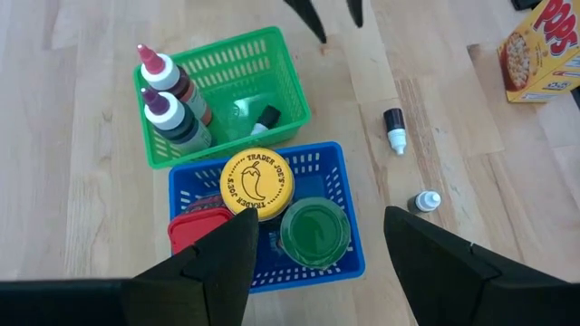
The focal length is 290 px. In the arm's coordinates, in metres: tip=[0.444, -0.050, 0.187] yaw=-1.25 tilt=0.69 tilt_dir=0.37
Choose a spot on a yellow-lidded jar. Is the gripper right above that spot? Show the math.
Yellow-lidded jar: at (256, 177)
Going straight down, the gripper lands at: (314, 238)
Offset right in the image ≈ -0.037 m
Offset up in the image ≈ 0.040 m
Image right, in the arm's axes = (cos(yaw), sin(yaw)) = (cos(-1.25), sin(-1.25)) = (0.315, -0.949)
Image up, in the arm's axes = (-sin(yaw), cos(yaw)) = (0.949, 0.315)
Move = offset right * image right + offset up * image up = -0.037 * (0.315, -0.949) + 0.040 * (0.949, 0.315) = (0.026, 0.048) m
Target = tip + move = (0.444, -0.050) + (0.026, 0.048) = (0.470, -0.002) m
Length of the move = sqrt(0.026^2 + 0.048^2) = 0.055 m
Lined up (within 0.02 m)? 0.055 >= 0.02, so no
